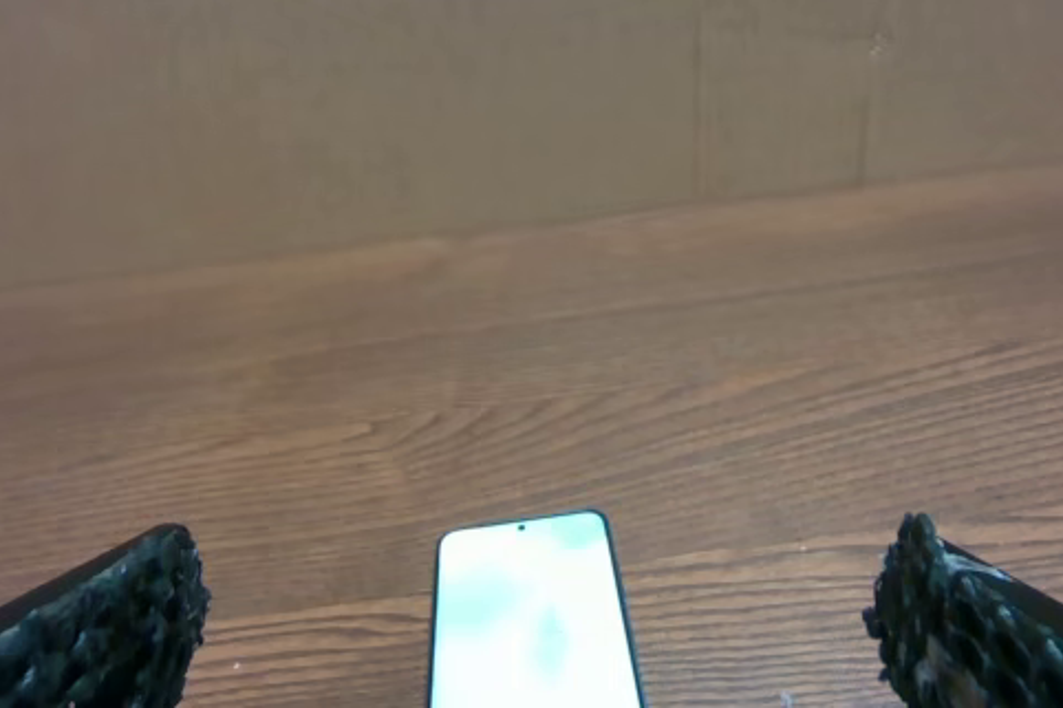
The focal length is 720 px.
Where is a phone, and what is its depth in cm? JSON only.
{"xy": [534, 642], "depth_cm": 27.0}
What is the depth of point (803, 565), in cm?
29.2
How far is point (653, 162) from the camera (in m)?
0.61
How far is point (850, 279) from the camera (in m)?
0.49
